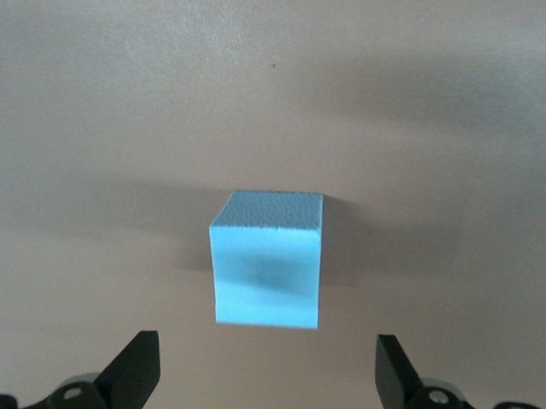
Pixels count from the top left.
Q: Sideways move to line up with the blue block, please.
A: 0.002 m to the left
